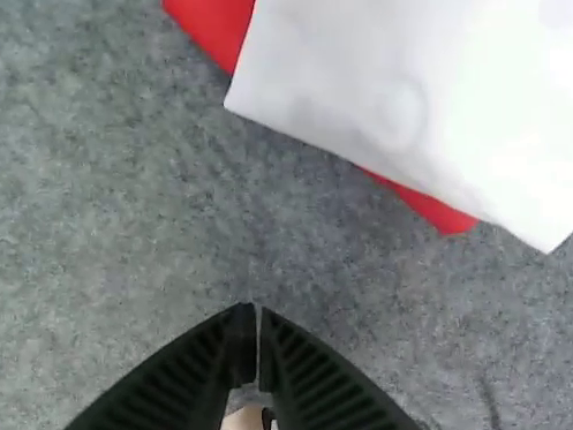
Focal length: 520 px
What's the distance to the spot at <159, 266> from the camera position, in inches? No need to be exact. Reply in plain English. Somewhere near 9 in.
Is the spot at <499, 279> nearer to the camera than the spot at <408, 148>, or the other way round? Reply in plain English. Closer: the spot at <408, 148>
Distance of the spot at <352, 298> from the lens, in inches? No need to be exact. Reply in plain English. The camera is 9 in from the spot at <352, 298>.
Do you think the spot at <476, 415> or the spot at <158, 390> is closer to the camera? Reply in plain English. That would be the spot at <158, 390>.
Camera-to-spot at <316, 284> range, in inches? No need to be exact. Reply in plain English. 9 in, roughly.
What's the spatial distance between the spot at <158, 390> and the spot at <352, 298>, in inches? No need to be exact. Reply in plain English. My estimate is 6 in.
